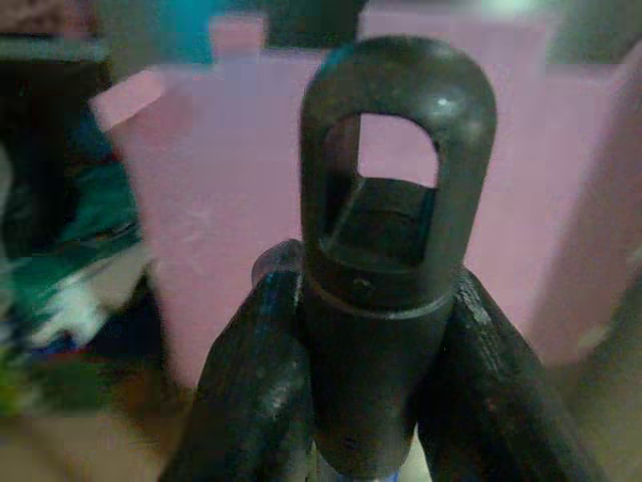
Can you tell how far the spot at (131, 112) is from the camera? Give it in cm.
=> It's roughly 26.4 cm from the lens.
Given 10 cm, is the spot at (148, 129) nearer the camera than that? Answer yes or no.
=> No
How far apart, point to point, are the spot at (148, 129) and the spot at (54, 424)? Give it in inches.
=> Straight line: 34.6 in.
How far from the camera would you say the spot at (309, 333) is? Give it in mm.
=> Around 65 mm.
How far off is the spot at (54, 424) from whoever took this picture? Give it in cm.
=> Roughly 88.5 cm.
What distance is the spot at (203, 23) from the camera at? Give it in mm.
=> About 285 mm from the camera.
